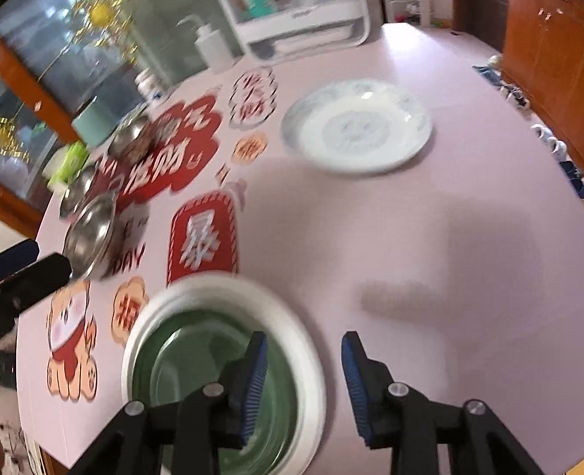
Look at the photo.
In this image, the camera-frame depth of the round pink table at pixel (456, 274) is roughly 20 centimetres.
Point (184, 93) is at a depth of 54 centimetres.
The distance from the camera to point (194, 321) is 24 centimetres.
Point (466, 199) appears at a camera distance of 23 centimetres.
